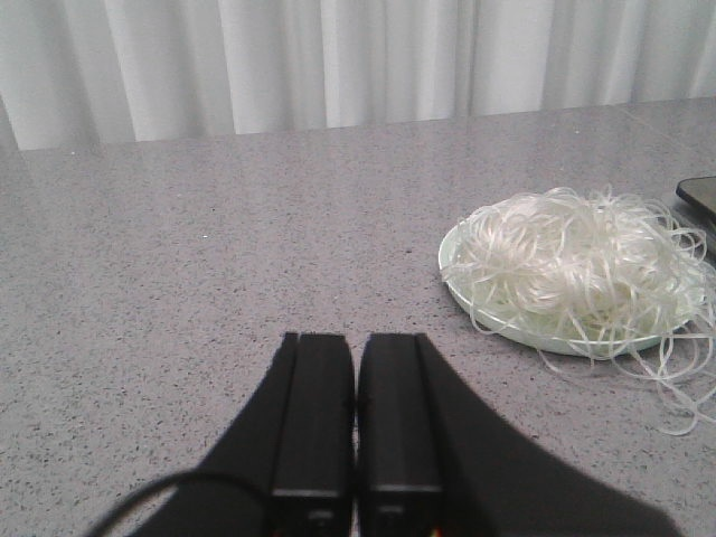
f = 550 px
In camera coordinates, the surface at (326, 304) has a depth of 41.2 cm.
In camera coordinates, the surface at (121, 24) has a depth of 67.3 cm.
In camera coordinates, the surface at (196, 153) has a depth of 69.5 cm.
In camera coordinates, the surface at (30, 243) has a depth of 51.4 cm.
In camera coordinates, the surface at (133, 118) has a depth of 72.7 cm.
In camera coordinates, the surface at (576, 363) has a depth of 35.0 cm.
